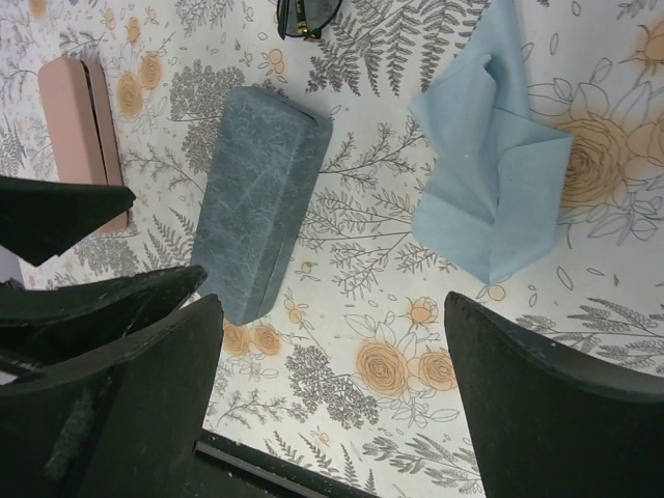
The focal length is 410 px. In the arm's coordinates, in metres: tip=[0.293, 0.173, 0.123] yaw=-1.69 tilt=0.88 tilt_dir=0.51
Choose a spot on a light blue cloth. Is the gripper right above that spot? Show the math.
Light blue cloth: pixel (488, 212)
Where the gripper would land: (441, 255)
Error right in the picture ≈ 0.026 m
Error up in the picture ≈ 0.026 m
Picture right, in the arm's axes = (cos(yaw), sin(yaw)) = (cos(-1.69), sin(-1.69)) = (-0.119, -0.993)
Picture up, in the arm's axes = (-sin(yaw), cos(yaw)) = (0.993, -0.119)
Move = error right × picture right + error up × picture up = 0.026 × (-0.119, -0.993) + 0.026 × (0.993, -0.119) = (0.023, -0.029) m
Goal = tip + move = (0.293, 0.173) + (0.023, -0.029) = (0.316, 0.144) m
Length of the move = √(0.023² + (-0.029)²) = 0.037 m
Lined up (within 0.02 m)? 0.037 ≥ 0.02, so no
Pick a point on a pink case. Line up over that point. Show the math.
Pink case: pixel (73, 85)
Where the gripper would land: (441, 255)
Error right in the picture ≈ -0.333 m
Error up in the picture ≈ 0.127 m
Picture right, in the arm's axes = (cos(yaw), sin(yaw)) = (cos(-1.69), sin(-1.69)) = (-0.119, -0.993)
Picture up, in the arm's axes = (-sin(yaw), cos(yaw)) = (0.993, -0.119)
Move = error right × picture right + error up × picture up = -0.333 × (-0.119, -0.993) + 0.127 × (0.993, -0.119) = (0.166, 0.316) m
Goal = tip + move = (0.293, 0.173) + (0.166, 0.316) = (0.459, 0.489) m
Length of the move = √(0.166² + 0.316²) = 0.357 m
Already lined up (within 0.02 m)? 0.357 ≥ 0.02, so no
